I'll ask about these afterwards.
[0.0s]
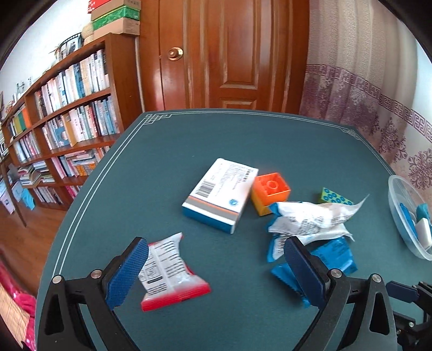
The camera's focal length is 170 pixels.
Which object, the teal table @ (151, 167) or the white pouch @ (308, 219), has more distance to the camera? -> the teal table
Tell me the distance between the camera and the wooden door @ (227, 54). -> 59 cm
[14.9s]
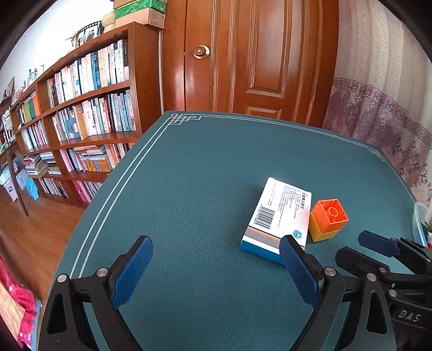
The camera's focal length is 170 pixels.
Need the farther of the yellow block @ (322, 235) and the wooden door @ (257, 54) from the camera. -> the wooden door
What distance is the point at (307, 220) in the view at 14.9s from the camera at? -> 16 cm
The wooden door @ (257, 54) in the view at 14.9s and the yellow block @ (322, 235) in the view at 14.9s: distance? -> 77 cm
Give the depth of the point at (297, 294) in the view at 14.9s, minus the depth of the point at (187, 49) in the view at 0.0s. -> -44 cm
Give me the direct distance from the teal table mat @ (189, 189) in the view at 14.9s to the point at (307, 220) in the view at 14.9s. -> 15 cm
